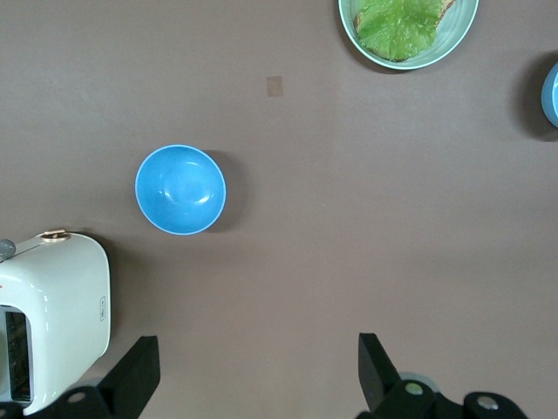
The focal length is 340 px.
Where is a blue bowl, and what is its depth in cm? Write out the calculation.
Location: (180, 188)
Opposite edges: (180, 145), (180, 234)
Size in the image = 234 - 145 = 89 px
True size ~ 13.3 cm
Distance from the camera = focal length * true size / size in the image = 340 * 13.3 / 89 = 50.8 cm
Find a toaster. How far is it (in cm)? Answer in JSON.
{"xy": [55, 275], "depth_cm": 45.1}
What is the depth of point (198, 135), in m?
0.54
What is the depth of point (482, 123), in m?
0.53
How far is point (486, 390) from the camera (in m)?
0.62
